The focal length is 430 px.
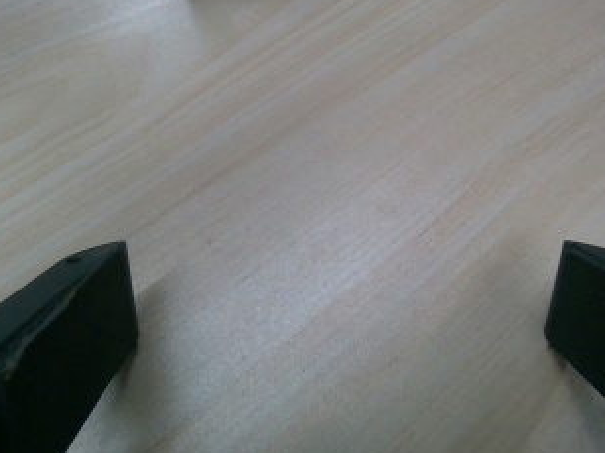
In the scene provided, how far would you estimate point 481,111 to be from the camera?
141 mm

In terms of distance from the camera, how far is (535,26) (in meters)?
0.164

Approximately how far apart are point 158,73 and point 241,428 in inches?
4.56

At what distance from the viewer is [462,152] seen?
5.27 inches

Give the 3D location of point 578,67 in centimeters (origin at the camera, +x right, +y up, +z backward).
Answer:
(9.9, 5.7, -15.4)

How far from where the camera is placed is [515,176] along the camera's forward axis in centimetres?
12.9

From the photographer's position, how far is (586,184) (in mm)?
128

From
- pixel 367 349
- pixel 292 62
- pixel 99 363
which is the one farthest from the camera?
pixel 292 62

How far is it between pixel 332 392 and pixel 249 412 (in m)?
0.020

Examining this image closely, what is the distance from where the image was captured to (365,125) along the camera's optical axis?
5.44 inches

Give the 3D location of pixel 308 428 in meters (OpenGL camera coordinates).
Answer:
(0.001, -0.046, -0.096)

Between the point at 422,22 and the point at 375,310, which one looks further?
the point at 422,22

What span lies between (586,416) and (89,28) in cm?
19.1

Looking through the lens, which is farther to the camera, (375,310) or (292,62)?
(292,62)

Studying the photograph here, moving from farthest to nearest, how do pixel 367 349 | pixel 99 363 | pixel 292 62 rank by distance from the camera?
1. pixel 292 62
2. pixel 367 349
3. pixel 99 363

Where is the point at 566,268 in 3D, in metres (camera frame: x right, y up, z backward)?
(0.051, -0.008, -0.082)

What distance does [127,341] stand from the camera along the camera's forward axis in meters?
0.082

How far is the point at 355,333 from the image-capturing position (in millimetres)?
106

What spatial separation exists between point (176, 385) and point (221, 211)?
48 mm

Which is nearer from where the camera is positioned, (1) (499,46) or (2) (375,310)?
(2) (375,310)

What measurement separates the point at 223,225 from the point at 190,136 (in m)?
0.034

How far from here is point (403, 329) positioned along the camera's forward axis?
0.107 metres

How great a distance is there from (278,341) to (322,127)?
6.9 centimetres
